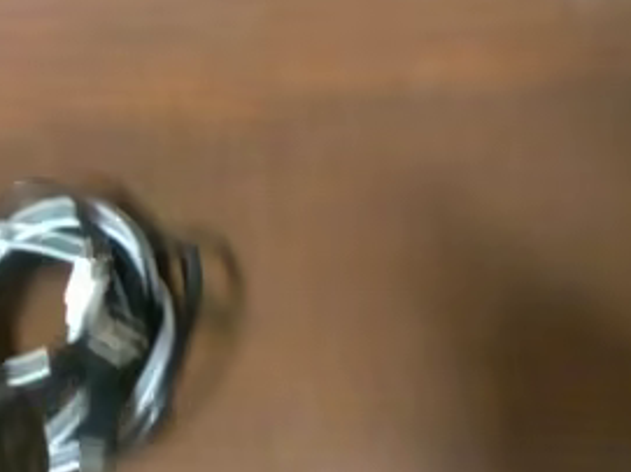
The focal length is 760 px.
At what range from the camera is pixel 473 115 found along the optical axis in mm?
268

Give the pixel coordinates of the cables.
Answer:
(43, 317)

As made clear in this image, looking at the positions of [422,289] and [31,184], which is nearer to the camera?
[422,289]

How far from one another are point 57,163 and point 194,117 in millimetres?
59

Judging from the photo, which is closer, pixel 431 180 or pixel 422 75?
pixel 431 180

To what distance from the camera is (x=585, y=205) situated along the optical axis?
239mm

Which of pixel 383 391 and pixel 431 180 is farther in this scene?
pixel 431 180

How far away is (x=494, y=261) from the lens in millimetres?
239

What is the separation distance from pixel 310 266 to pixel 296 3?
0.409 ft

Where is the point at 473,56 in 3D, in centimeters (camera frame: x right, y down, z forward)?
(6.1, -6.8, 28.0)

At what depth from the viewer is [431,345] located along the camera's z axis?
233 mm

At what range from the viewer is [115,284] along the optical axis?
0.251 meters

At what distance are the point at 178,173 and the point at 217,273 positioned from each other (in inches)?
1.91

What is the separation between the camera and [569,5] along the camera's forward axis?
10.95 inches

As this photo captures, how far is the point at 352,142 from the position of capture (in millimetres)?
278

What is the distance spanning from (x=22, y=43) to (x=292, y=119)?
0.146 m

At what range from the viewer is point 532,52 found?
0.273m

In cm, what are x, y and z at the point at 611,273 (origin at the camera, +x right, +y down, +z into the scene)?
(9.2, 1.2, 22.6)
